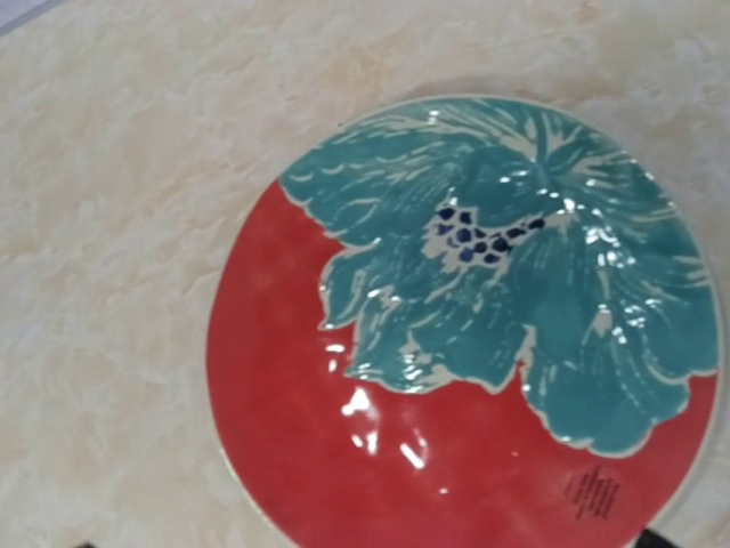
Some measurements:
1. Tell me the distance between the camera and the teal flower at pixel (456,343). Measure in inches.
9.5
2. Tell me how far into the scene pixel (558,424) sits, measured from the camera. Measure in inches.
8.6
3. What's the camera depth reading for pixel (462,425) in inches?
9.1
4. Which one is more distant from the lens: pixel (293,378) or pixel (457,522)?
pixel (293,378)
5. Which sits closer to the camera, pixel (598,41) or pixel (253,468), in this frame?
pixel (253,468)
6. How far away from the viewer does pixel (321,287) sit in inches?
10.4
